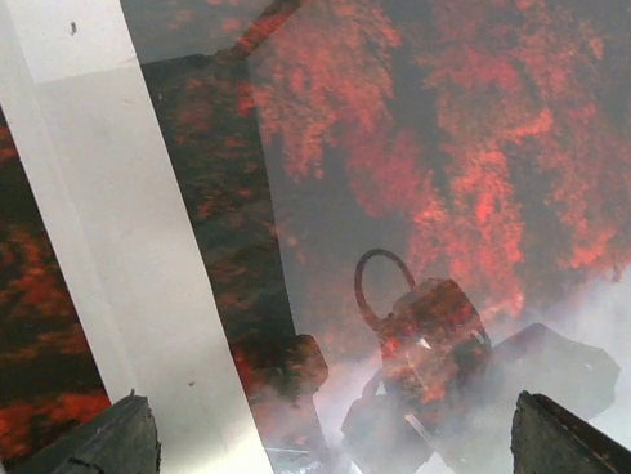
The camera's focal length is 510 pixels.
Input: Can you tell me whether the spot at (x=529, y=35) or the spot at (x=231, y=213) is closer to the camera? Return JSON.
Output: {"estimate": "spot at (x=231, y=213)"}
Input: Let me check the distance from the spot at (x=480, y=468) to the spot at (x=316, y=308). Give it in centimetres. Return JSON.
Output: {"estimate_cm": 7.1}
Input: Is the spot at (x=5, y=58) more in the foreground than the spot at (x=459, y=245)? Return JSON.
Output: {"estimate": true}
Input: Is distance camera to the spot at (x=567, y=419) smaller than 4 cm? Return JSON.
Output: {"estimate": false}
